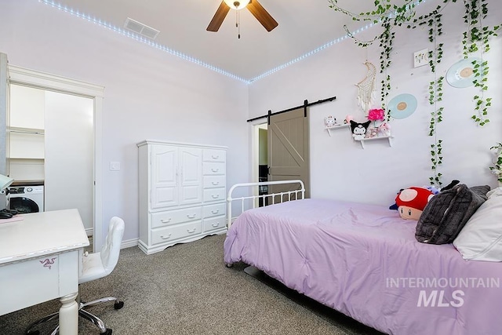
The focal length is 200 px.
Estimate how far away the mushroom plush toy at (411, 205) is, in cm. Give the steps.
Edge pixels: (395, 195), (433, 195)
True size: about 32.0 cm
Apparent size = 433 - 395 = 38 px
Depth = focal length * true size / apparent size = 200 * 32.0 / 38 = 168.4 cm
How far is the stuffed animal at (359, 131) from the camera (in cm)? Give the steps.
Edge pixels: (349, 122), (371, 122)
True size: about 27.9 cm
Apparent size = 371 - 349 = 22 px
Depth = focal length * true size / apparent size = 200 * 27.9 / 22 = 253.6 cm
